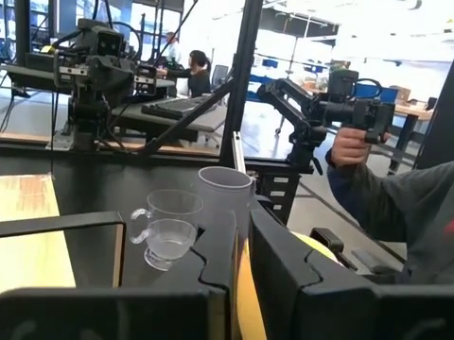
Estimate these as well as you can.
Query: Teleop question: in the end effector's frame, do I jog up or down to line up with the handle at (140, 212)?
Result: down
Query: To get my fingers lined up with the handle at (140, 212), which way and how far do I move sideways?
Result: left by 10.1 cm
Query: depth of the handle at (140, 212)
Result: around 37.0 cm
